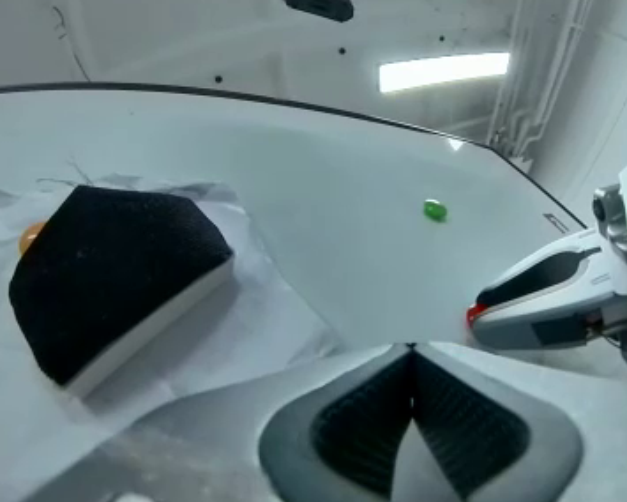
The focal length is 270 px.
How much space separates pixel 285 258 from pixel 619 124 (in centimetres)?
338.5

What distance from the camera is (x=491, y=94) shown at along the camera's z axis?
2.323 meters

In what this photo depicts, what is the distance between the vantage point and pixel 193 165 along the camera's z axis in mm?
245

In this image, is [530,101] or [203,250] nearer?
[203,250]

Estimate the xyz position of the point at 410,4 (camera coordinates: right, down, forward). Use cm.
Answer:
(71.3, -219.2, 164.7)

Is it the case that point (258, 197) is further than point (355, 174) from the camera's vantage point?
No

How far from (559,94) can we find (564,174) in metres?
1.004

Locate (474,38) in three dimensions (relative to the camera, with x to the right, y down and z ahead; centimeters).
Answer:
(156.5, -226.2, 189.2)

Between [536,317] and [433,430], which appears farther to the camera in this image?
[536,317]

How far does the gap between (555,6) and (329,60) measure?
2433 mm

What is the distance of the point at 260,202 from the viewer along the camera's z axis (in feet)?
0.759

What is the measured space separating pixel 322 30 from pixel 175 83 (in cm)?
126.2

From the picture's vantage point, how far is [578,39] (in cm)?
114.4

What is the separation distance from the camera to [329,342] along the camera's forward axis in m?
0.140

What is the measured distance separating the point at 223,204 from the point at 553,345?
0.242 meters

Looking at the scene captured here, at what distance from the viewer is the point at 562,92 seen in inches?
68.63

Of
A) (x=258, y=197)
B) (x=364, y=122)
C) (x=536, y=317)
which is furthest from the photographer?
(x=364, y=122)

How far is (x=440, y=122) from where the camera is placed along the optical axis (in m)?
2.535

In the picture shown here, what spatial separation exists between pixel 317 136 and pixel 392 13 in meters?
2.431

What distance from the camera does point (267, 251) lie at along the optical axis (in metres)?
0.197

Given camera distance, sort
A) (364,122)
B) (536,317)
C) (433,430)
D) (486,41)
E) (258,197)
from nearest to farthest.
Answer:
(433,430) → (536,317) → (258,197) → (364,122) → (486,41)

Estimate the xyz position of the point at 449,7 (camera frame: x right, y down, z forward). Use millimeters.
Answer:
(1141, -2327, 1660)

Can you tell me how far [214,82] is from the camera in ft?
6.463
